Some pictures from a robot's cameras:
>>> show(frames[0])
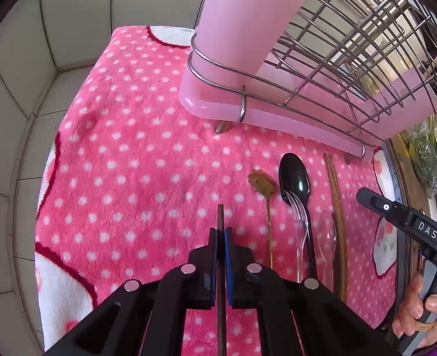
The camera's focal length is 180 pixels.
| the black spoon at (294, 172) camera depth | 16.1 cm. |
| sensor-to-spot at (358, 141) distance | 17.9 cm. |
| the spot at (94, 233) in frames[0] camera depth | 10.5 cm. |
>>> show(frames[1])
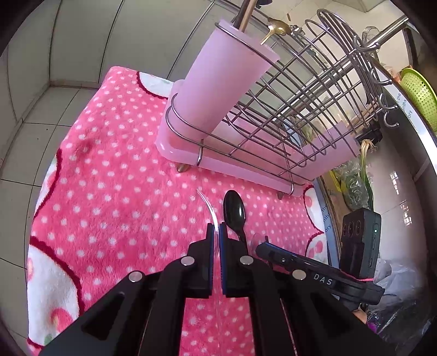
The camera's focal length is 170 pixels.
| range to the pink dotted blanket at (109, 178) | 15.1 cm. |
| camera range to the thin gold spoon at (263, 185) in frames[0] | 15.8 cm. |
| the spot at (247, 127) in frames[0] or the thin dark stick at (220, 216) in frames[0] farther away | The spot at (247, 127) in frames[0]. |
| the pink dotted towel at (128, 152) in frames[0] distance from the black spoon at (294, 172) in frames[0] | 14.7 cm. |
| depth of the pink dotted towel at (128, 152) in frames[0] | 13.5 cm. |
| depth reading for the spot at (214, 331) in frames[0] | 10.7 cm. |
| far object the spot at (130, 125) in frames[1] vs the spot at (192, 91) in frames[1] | The spot at (130, 125) in frames[1]. |
